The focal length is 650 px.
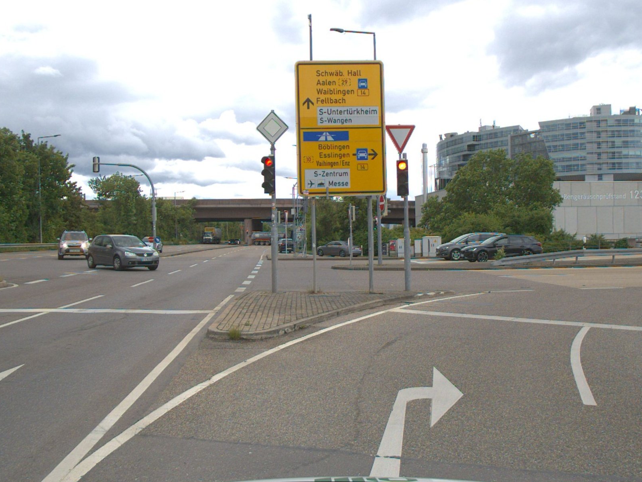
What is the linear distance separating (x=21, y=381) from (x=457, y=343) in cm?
568

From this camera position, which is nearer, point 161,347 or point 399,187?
point 161,347

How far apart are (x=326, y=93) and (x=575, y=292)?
8.15 meters

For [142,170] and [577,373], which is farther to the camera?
[142,170]

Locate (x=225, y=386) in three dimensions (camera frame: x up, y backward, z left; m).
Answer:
(-1.48, -6.99, 1.03)

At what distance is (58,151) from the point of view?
6905 centimetres

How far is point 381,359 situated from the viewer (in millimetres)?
8203

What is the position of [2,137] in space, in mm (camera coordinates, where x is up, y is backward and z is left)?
(8134, -54131, 26405)

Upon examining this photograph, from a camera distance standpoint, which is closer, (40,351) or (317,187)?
(40,351)

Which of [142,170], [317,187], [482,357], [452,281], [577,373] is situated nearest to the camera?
[577,373]

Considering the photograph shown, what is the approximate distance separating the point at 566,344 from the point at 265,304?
601cm

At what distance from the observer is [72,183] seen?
72592 millimetres

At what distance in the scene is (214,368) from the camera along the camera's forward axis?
301 inches

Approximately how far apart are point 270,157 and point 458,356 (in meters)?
8.96

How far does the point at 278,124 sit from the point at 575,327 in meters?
8.90

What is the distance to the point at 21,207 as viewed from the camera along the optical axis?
59.2 metres

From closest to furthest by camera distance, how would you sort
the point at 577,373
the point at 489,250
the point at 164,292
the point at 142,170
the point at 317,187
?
1. the point at 577,373
2. the point at 317,187
3. the point at 164,292
4. the point at 489,250
5. the point at 142,170

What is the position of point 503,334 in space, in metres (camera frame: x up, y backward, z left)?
(-1.40, -10.14, -2.87)

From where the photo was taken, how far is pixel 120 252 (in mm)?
26982

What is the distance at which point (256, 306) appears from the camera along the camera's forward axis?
1267 centimetres

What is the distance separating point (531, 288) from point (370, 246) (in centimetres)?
4227

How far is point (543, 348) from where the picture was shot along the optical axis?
29.5ft

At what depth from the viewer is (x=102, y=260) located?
92.1 feet
